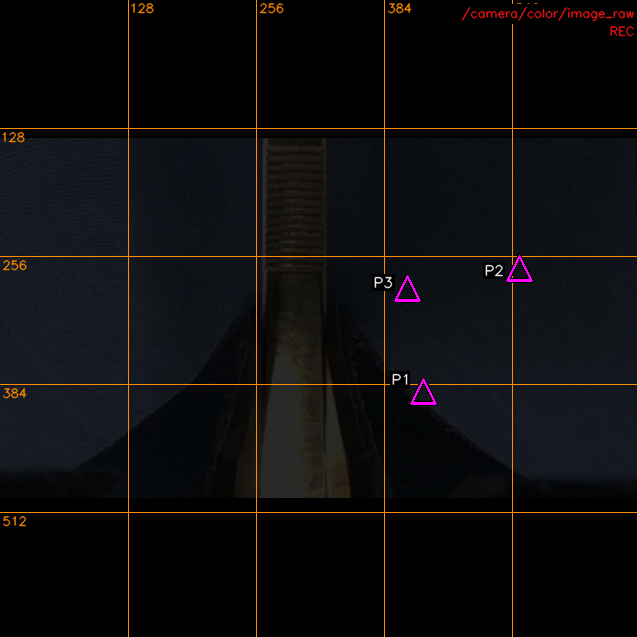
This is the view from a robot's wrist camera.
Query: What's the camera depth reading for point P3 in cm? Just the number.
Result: 13.9
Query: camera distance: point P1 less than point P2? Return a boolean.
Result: False
